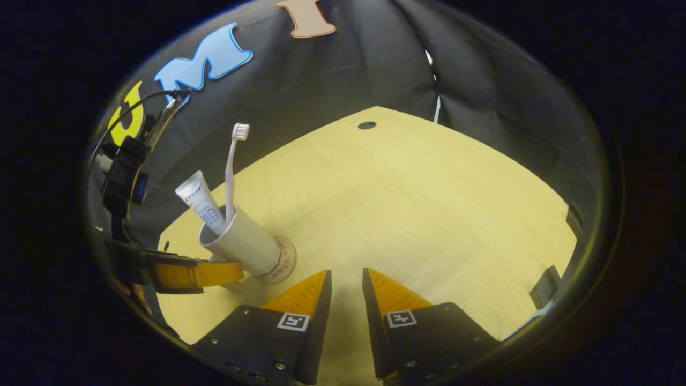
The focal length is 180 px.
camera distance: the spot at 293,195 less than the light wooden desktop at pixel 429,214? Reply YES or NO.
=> NO
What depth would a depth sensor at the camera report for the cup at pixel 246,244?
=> about 18.0 centimeters
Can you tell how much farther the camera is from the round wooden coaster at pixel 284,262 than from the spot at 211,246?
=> about 8.1 centimeters
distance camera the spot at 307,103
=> about 47.6 centimeters
